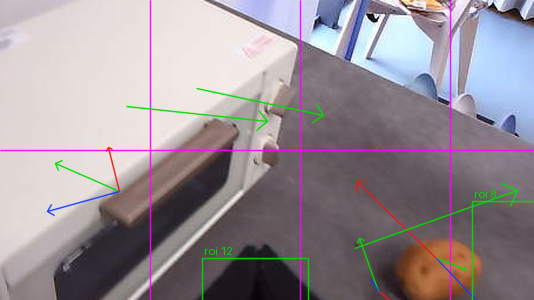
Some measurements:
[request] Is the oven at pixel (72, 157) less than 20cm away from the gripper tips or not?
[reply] No.
